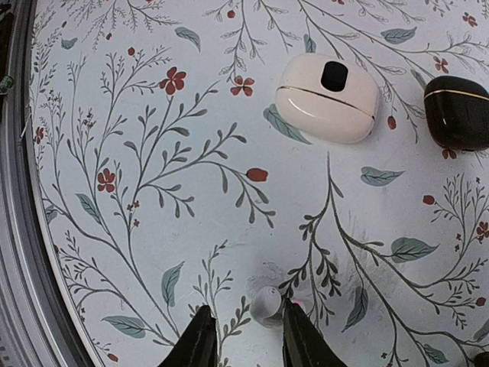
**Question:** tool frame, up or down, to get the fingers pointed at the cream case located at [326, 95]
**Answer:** up

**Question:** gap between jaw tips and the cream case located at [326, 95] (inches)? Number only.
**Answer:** 4.0

